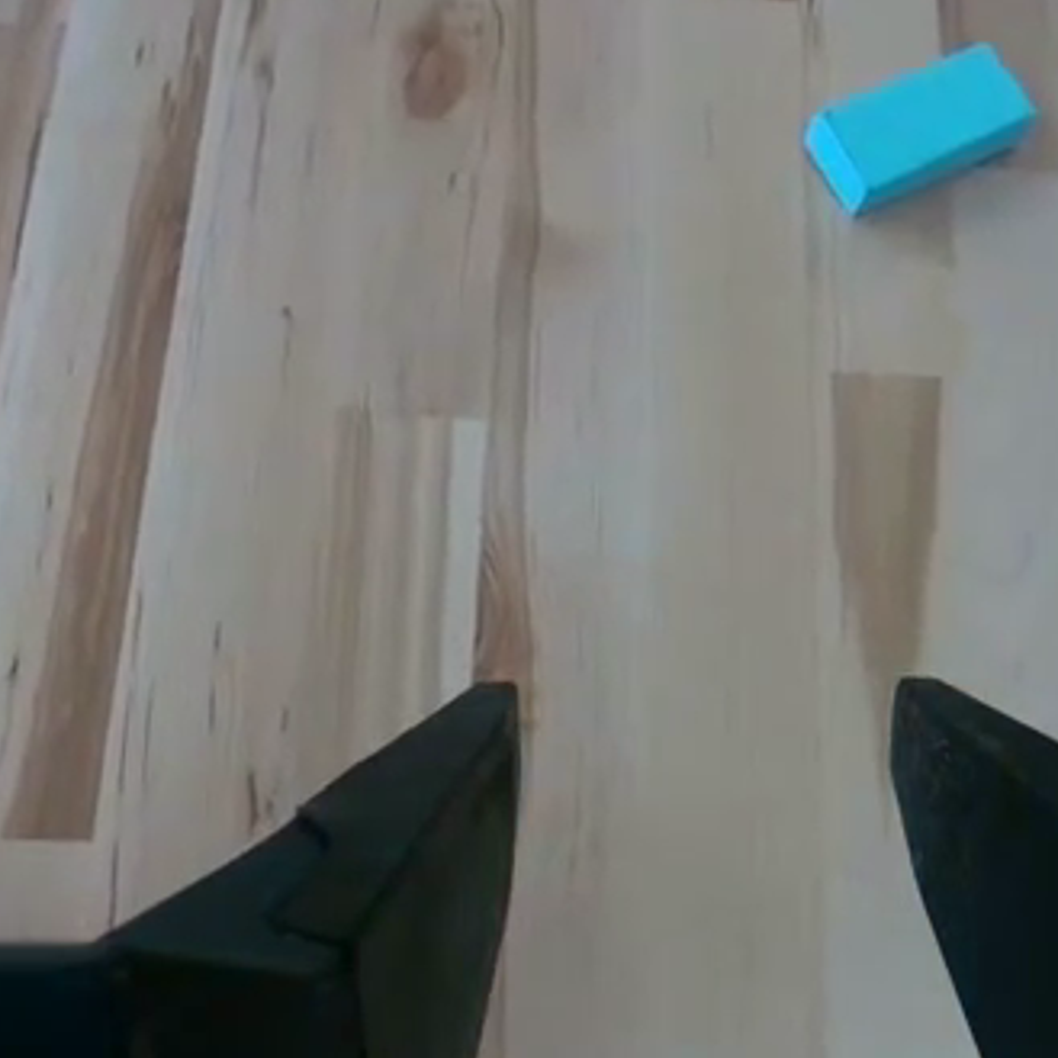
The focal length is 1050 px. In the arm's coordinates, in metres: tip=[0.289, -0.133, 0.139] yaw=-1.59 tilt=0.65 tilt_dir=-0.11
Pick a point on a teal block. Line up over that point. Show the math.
Teal block: pixel (892, 139)
Where the gripper would land: (626, 817)
Offset right in the picture ≈ 0.076 m
Offset up in the picture ≈ 0.188 m
Picture right, in the arm's axes = (cos(yaw), sin(yaw)) = (cos(-1.59), sin(-1.59)) = (-0.019, -1.000)
Picture up, in the arm's axes = (-sin(yaw), cos(yaw)) = (1.000, -0.019)
Move = offset right · picture right + offset up · picture up = 0.076 · (-0.019, -1.000) + 0.188 · (1.000, -0.019) = (0.187, -0.080) m
Goal = tip + move = (0.289, -0.133) + (0.187, -0.080) = (0.476, -0.213) m
Length of the move = √(0.187² + (-0.080)²) = 0.203 m
Lined up before moving (within 0.02 m)? 0.203 ≥ 0.02, so no
